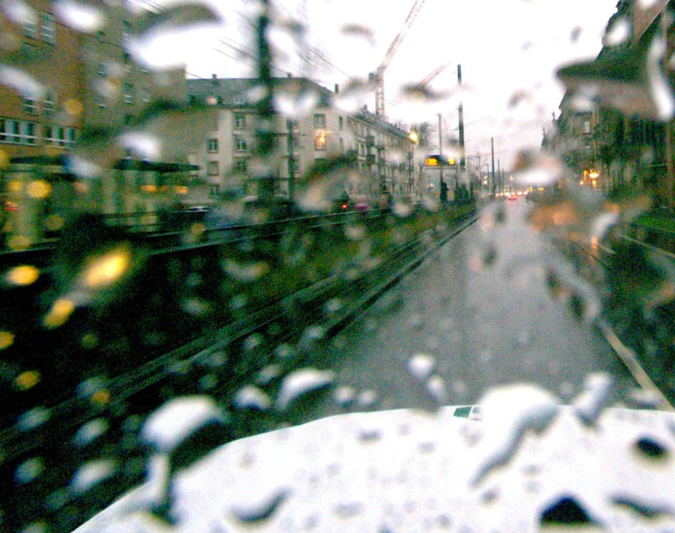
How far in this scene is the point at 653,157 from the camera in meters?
32.8

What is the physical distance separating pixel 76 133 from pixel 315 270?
48976mm

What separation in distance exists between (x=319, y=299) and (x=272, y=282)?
3.90 ft

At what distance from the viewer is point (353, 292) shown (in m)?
8.62

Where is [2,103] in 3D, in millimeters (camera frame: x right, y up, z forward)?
(-21768, 11284, 45266)

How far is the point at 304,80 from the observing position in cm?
995

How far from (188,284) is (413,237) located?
11677 mm

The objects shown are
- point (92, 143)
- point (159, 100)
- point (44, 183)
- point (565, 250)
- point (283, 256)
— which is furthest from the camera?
point (565, 250)

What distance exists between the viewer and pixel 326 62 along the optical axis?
9849 millimetres

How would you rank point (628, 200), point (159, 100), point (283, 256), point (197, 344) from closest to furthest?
1. point (197, 344)
2. point (283, 256)
3. point (628, 200)
4. point (159, 100)

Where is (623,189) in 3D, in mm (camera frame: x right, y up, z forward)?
(25115, 6408, 45744)

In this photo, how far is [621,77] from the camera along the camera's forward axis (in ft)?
141

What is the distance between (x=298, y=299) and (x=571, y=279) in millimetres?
5090

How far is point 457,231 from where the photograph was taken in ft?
69.8

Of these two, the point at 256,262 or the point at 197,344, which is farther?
the point at 256,262

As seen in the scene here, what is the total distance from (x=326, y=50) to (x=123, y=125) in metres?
49.4

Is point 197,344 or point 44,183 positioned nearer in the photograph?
point 197,344

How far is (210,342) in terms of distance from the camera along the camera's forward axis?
5.37 m

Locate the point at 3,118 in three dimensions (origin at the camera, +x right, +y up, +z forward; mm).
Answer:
(-21759, 10372, 45516)

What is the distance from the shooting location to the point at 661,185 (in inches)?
1458

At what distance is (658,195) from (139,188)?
33.9m

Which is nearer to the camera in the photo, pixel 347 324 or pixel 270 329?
pixel 270 329

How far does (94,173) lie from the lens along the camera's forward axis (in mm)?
23246
